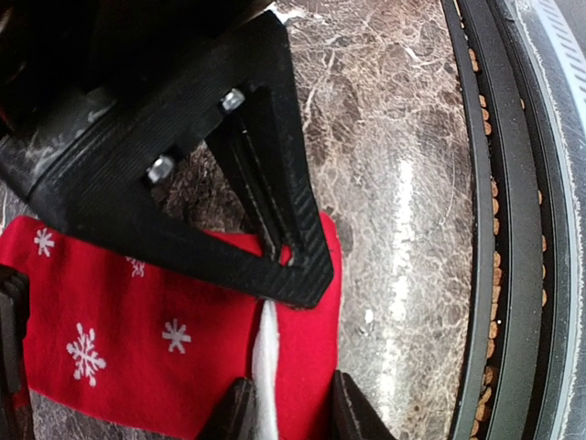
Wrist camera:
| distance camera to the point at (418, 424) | 9.5 cm. |
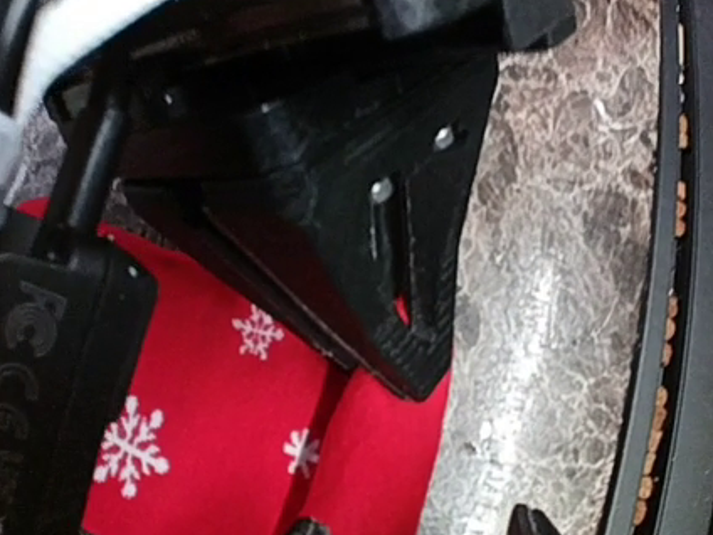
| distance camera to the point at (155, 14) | 6.7 cm. |
